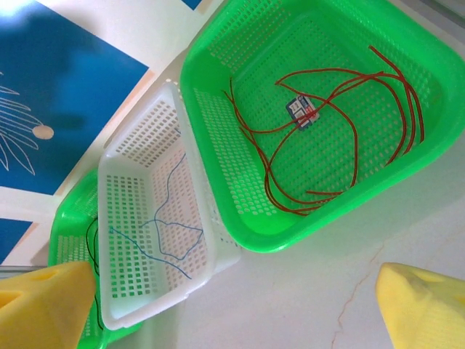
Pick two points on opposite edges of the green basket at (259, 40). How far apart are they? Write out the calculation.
True span ≈ 27.0 cm
Edge pixels: (202, 157), (423, 27)
Span in pixels = √((423 − 202)² + (157 − 27)²) = 256 px
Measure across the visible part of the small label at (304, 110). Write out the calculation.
True span ≈ 3.3 cm
Edge pixels: (293, 118), (313, 105)
Span in pixels = √((313 − 293)² + (118 − 105)²) = 24 px
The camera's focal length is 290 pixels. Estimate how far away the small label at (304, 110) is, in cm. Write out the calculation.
Depth = focal length × true span ÷ span in pixels = 290 × 3.3 ÷ 24 = 39.9 cm
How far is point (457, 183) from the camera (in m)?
0.278
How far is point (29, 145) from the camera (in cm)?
55.5
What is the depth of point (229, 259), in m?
0.386
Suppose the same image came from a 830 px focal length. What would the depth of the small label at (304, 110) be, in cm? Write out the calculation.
Depth = focal length × true span ÷ span in pixels = 830 × 3.3 ÷ 24 = 114.1 cm
